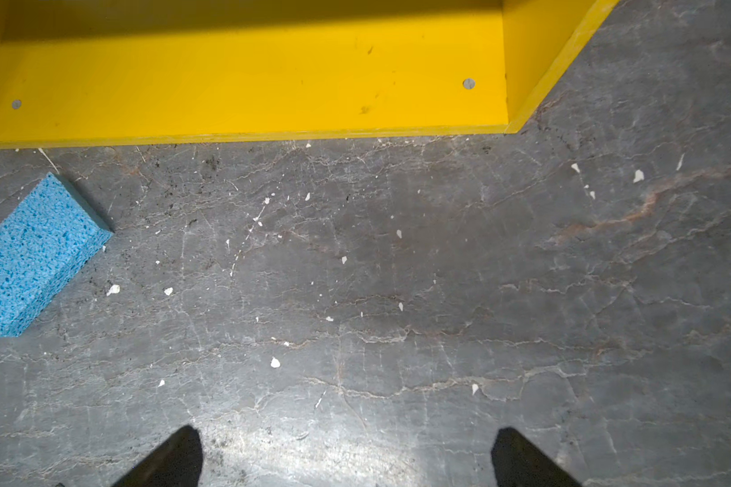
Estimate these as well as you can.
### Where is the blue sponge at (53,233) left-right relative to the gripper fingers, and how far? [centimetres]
26.2 to the left

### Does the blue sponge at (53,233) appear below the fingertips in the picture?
no

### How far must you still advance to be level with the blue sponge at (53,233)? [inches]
7.2

